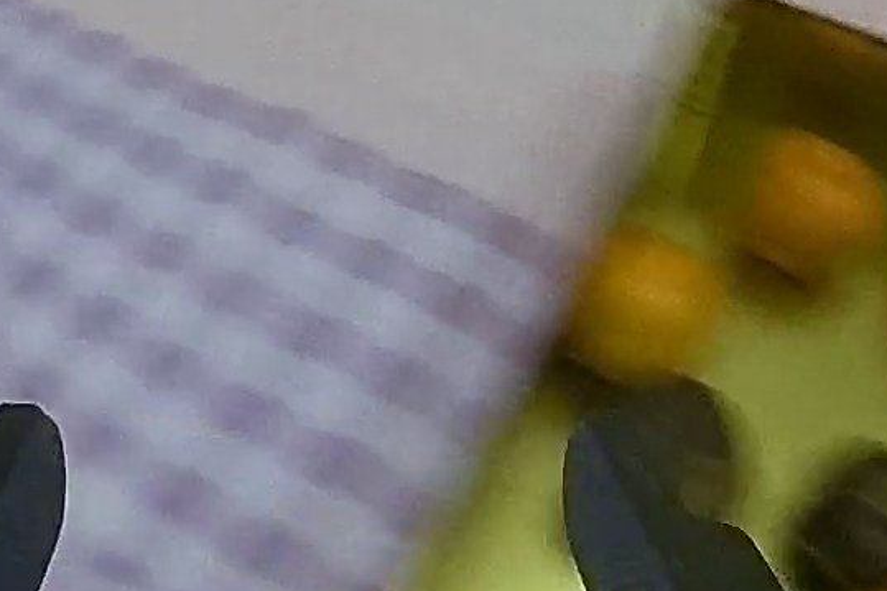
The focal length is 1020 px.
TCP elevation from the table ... 10.0 cm
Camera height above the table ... 22.1 cm
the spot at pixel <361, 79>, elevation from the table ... 0.0 cm
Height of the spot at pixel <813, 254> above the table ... 1.7 cm
